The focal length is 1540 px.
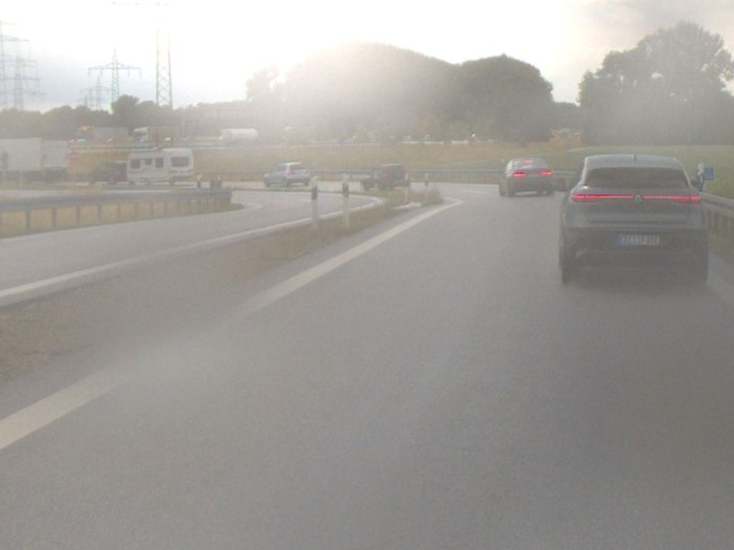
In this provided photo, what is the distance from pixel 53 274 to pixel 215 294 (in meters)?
3.24

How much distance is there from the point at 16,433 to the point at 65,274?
1141 centimetres

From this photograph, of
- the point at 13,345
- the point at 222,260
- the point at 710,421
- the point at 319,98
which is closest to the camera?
the point at 710,421

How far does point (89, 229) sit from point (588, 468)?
3217cm

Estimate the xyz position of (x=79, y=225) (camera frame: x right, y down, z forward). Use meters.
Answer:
(-7.19, -1.23, 40.65)

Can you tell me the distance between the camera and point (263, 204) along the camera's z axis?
32.7 metres

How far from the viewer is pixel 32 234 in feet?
115

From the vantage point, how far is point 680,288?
56.0ft

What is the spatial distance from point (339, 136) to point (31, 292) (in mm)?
15955

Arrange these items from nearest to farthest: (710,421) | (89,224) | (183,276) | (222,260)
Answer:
(710,421) < (183,276) < (222,260) < (89,224)

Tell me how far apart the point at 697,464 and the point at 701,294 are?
379 inches

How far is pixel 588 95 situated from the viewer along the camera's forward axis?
1712 cm

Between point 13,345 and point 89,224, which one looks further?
point 89,224

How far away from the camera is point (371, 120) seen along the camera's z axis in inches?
1275

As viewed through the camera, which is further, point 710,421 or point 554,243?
point 554,243

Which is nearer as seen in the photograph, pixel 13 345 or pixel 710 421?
pixel 710 421

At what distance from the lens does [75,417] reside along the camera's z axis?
9.35 metres

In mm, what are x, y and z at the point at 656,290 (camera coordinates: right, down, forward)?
(3210, 178, 17066)

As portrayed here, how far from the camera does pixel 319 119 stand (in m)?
32.6

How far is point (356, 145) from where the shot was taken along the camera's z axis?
107 feet

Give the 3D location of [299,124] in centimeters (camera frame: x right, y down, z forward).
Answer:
(-138, -298, 3254)

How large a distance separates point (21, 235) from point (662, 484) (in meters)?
30.2

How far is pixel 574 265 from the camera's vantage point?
17.2 metres
